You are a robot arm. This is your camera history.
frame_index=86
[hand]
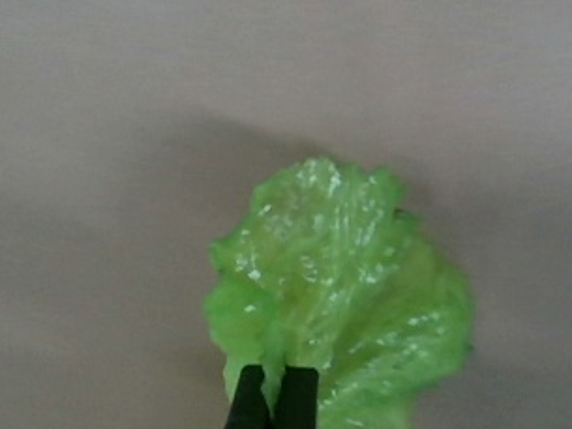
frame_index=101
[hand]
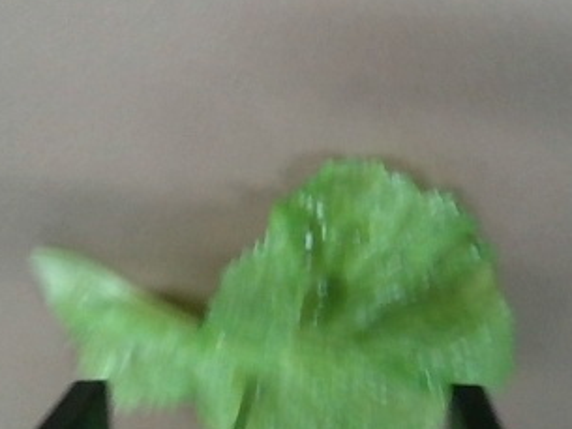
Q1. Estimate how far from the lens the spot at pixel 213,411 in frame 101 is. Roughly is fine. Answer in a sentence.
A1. Its depth is about 27 cm.

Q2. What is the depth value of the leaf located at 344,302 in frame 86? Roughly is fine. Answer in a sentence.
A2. I'd say 19 cm.

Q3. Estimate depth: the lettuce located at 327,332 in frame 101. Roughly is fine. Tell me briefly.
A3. About 26 cm.

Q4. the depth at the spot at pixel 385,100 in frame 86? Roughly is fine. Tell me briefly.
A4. About 21 cm.

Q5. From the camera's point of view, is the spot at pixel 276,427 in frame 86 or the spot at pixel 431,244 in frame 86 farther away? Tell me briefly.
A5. Farther: the spot at pixel 431,244 in frame 86

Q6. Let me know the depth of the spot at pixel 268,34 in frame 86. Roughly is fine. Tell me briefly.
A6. Close to 20 cm.

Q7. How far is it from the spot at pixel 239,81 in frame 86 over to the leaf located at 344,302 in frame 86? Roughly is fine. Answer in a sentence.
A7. I'd say 7 cm.

